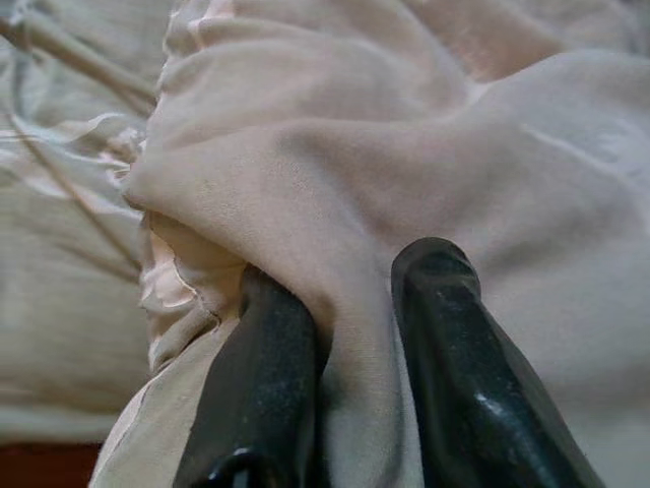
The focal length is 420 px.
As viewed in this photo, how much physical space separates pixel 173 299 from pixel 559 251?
108 mm

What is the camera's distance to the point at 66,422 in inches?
9.85

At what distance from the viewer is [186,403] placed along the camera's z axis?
0.096 metres

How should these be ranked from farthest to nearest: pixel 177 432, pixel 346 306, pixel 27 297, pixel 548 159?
pixel 27 297, pixel 548 159, pixel 177 432, pixel 346 306

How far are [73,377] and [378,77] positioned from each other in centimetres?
24.6

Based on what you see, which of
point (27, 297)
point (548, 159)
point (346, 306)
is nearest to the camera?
point (346, 306)

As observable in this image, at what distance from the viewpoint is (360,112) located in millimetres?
121

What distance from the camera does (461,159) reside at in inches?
4.37

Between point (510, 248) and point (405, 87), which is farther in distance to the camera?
point (405, 87)

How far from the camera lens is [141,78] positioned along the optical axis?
10.93 inches

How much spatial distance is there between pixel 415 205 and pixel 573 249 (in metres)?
0.045

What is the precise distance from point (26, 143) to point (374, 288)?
0.273 m

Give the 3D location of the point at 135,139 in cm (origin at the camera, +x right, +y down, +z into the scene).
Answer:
(-12.6, -6.8, 26.6)

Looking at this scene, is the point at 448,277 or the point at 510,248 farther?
the point at 510,248

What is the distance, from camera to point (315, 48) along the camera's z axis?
0.138 meters

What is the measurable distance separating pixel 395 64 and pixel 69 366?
0.248 m

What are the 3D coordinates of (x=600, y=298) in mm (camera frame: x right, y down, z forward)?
(69, 14, 101)

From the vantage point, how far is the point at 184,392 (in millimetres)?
99

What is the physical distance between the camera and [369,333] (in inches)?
2.65

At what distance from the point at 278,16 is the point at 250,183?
3.81 inches

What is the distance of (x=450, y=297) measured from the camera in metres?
0.069

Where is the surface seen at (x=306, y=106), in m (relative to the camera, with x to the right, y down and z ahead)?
(-0.006, -0.040, 0.117)
